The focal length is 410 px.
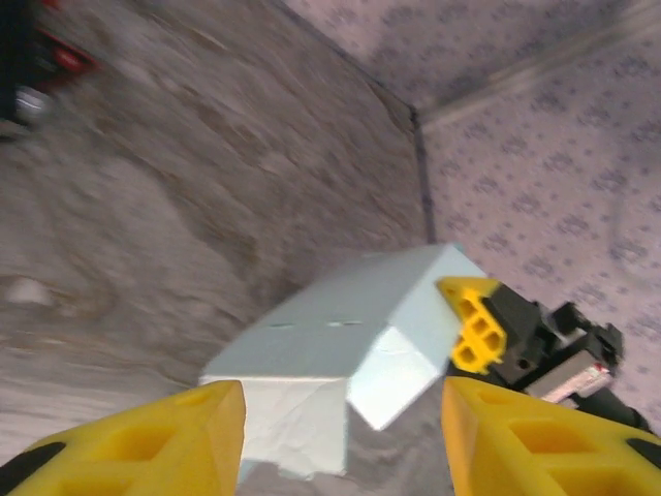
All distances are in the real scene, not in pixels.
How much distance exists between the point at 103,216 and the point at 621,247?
2.262ft

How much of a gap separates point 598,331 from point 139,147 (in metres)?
0.38

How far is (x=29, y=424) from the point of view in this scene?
26.3cm

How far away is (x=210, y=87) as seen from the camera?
439 millimetres

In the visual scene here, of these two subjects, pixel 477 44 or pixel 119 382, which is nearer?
pixel 119 382

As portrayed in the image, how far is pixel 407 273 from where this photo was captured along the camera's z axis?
0.28 metres

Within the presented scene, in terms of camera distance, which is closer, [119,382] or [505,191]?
[119,382]

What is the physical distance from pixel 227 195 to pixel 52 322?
19.9 cm

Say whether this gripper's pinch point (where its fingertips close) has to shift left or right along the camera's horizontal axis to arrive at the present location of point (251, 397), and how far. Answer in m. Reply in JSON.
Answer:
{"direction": "left", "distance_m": 0.043}

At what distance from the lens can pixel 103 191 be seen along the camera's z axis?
33.1 centimetres

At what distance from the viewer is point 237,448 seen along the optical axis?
8.9 centimetres

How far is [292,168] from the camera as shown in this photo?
1.679 ft

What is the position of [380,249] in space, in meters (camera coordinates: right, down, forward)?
(0.069, 0.001, 0.626)

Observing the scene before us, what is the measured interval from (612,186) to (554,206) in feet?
0.29

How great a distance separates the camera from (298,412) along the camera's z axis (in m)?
0.19

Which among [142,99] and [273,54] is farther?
[273,54]

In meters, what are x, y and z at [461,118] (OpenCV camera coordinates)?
(0.259, -0.268, 0.832)

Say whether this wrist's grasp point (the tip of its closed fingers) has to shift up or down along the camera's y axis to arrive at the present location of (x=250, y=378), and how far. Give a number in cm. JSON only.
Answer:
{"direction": "down", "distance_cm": 3.0}

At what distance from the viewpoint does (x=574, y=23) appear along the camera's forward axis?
0.67m

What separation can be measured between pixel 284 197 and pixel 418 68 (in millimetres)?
430

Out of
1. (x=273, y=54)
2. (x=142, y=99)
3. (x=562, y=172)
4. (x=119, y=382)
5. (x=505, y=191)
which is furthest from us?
(x=505, y=191)

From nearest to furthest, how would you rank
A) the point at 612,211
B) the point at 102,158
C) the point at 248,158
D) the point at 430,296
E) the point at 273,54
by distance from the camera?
1. the point at 430,296
2. the point at 102,158
3. the point at 248,158
4. the point at 273,54
5. the point at 612,211

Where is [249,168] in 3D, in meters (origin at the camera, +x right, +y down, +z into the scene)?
(-0.097, -0.090, 0.456)

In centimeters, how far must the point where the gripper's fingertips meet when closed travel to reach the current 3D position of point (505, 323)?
17.0

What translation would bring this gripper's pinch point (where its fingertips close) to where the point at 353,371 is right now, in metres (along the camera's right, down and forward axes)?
(0.007, 0.019, 0.086)

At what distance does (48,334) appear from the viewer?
0.28 m

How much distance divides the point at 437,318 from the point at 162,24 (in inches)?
15.64
